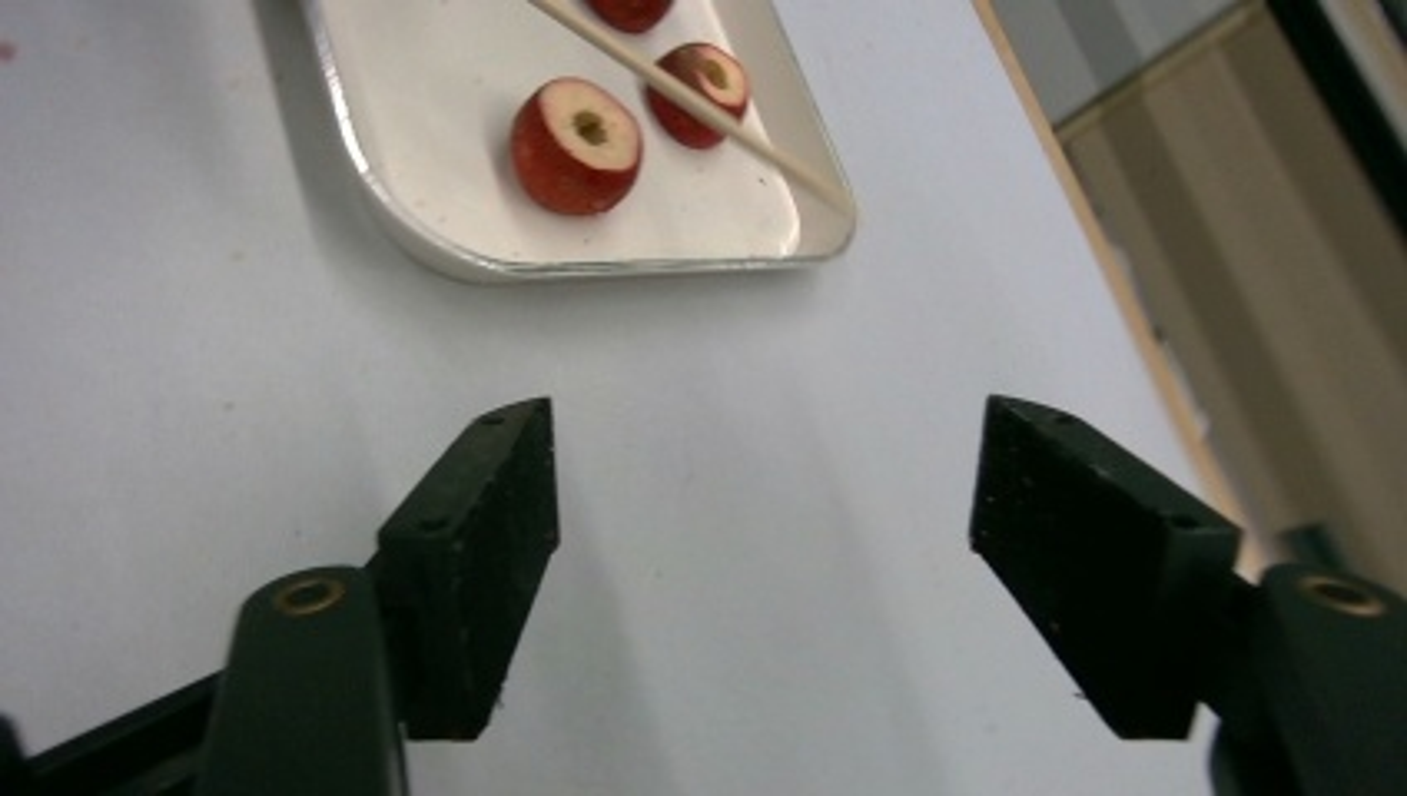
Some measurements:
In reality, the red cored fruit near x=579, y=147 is 2.9cm wide.
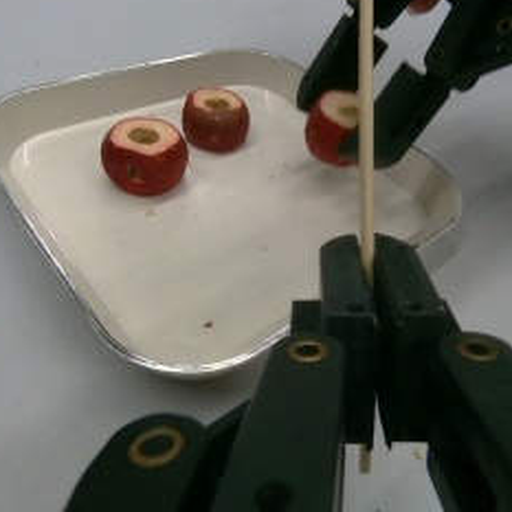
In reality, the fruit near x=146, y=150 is 3.0cm wide.
